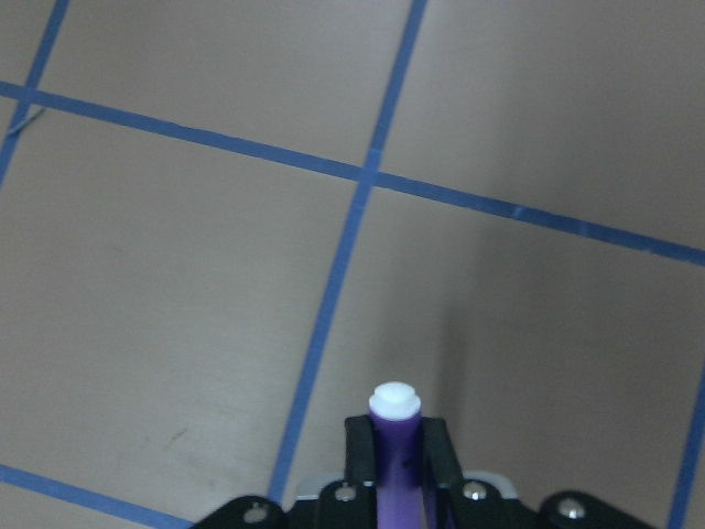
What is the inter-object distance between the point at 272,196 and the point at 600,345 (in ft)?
0.75

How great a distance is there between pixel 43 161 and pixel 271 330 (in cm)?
19.3

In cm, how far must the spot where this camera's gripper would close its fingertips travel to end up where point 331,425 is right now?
16.6

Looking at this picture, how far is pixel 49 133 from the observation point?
34.5cm

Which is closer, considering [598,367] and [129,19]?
[598,367]

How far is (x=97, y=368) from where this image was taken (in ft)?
1.07

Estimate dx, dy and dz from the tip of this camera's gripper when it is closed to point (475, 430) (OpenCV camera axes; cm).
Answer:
(6.1, 4.3, 15.5)

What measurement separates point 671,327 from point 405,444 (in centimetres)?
25.3

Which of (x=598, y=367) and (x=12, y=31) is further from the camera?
(x=12, y=31)

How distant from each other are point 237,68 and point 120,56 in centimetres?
8.2

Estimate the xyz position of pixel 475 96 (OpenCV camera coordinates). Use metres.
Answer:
(0.079, -0.112, 0.338)

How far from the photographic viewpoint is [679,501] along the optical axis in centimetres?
30.6

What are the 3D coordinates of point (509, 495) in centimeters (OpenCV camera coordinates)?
(3.3, 5.0, 11.1)

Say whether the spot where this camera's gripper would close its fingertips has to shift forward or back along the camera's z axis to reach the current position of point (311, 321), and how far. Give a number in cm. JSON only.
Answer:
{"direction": "forward", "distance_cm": 16.5}

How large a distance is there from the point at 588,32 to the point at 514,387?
0.785ft

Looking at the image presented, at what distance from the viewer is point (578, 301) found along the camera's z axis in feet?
1.05

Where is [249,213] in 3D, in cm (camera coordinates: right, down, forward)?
(-6.9, -3.5, 33.4)

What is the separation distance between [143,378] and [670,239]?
0.34 m

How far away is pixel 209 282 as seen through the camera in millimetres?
330

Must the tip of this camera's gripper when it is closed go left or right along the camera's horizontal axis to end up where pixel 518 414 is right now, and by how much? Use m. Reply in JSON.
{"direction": "right", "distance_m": 0.088}

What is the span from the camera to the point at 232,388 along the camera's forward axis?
32.2 cm

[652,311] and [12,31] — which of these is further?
[12,31]

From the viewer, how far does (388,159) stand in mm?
335

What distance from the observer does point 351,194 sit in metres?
0.33

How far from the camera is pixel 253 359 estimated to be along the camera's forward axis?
0.32 metres
